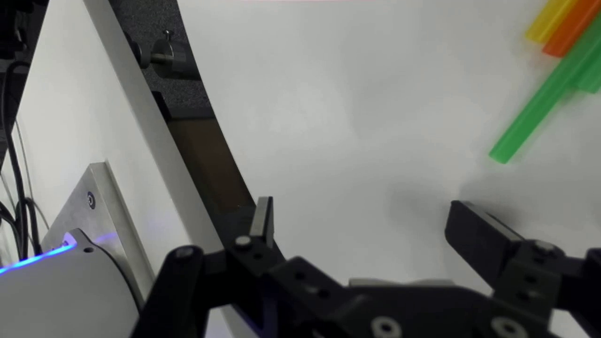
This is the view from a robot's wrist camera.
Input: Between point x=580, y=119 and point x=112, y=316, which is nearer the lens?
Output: point x=580, y=119
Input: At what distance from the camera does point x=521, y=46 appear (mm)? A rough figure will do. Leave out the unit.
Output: 130
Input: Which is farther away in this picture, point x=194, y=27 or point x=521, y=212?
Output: point x=194, y=27
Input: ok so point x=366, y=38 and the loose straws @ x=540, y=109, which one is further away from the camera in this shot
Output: point x=366, y=38
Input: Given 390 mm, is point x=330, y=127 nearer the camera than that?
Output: Yep.
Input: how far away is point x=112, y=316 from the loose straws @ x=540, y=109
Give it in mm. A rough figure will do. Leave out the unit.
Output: 315
